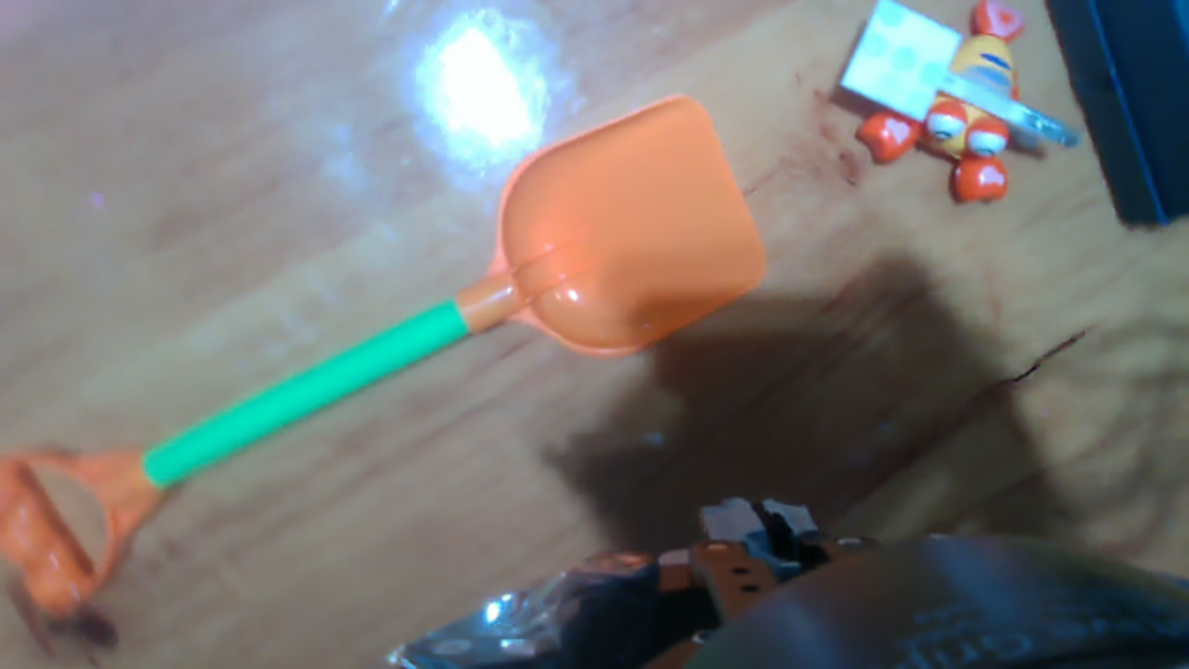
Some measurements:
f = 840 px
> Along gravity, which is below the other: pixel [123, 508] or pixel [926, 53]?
Pixel [123, 508]
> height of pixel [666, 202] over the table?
1.1 inches
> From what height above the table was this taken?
16.3 inches
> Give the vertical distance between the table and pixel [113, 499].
0.8 inches
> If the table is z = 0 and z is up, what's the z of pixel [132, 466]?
0.9 inches
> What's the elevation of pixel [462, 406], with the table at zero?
0.0 inches
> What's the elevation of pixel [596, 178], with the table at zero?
0.8 inches
